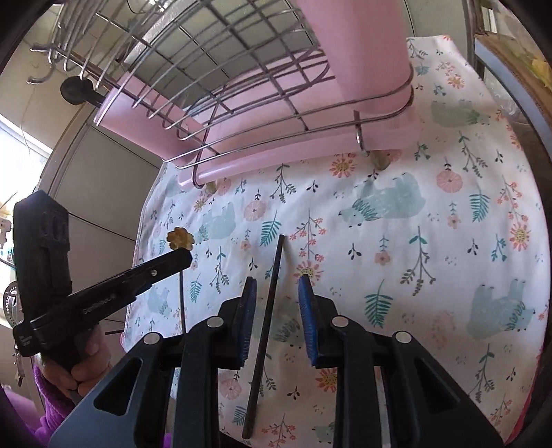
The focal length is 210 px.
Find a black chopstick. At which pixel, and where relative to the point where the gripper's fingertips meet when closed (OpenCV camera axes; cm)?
(267,324), offset (-0.8, 3.8, 2.3)

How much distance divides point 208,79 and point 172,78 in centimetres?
19.4

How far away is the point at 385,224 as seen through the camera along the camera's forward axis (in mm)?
139

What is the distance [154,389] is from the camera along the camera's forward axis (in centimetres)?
4.5

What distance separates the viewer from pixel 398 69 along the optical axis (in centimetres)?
8.5

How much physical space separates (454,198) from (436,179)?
0.069ft

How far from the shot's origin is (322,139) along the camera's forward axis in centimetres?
14.8

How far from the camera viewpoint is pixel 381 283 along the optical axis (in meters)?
0.13

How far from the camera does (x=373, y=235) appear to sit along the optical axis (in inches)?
5.55

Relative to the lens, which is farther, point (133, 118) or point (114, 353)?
point (114, 353)

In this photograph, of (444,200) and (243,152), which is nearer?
(444,200)

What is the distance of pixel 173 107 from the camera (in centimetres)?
18.2

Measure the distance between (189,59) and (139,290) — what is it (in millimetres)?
966

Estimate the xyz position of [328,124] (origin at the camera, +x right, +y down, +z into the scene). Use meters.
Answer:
(0.039, -0.077, 0.144)

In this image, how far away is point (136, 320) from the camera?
0.825 ft

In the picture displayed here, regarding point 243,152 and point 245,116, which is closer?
point 243,152

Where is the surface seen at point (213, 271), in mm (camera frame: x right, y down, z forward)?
(-65, 46, 210)

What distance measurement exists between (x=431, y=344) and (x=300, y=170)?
0.583ft
